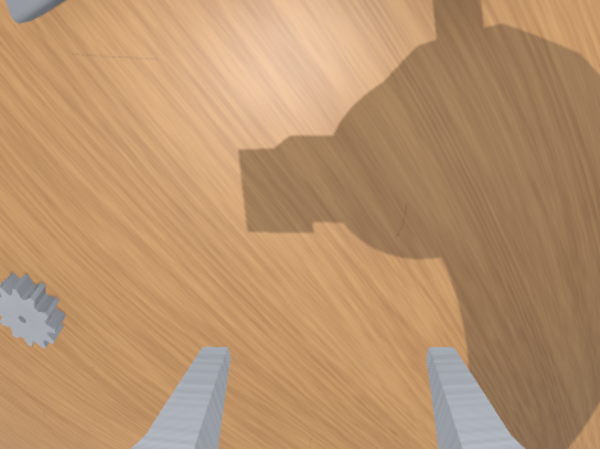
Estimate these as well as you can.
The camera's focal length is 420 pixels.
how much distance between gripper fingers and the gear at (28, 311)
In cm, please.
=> 17.7 centimetres
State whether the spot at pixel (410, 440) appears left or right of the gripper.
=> right
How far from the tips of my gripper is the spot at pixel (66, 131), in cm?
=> 13.5 centimetres
